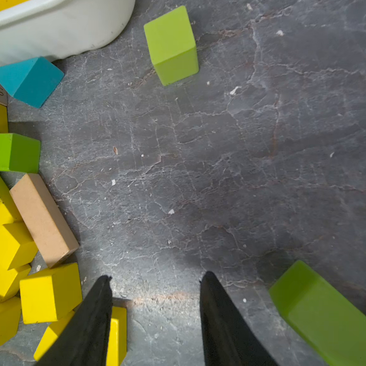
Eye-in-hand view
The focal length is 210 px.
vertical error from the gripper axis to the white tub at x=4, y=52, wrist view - up: 9 centimeters
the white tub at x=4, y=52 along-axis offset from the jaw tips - 13 centimeters
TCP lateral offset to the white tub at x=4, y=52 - left: 12 centimeters
